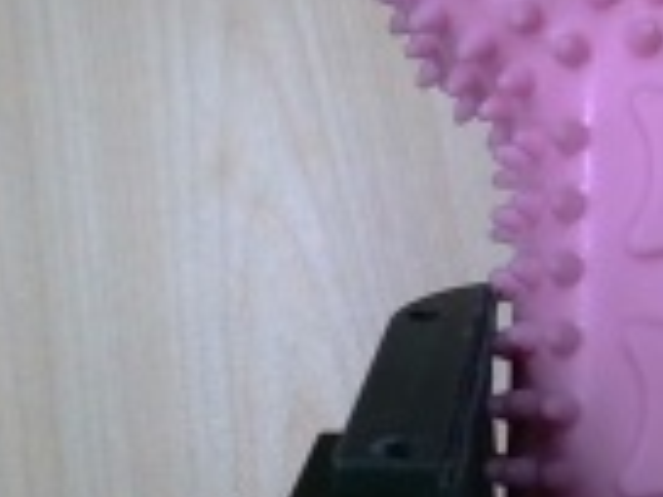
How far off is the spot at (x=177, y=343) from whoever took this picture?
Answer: Approximately 0.218 meters
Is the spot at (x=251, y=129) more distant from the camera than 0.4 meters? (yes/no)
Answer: No
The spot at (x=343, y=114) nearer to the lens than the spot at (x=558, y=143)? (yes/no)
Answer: No
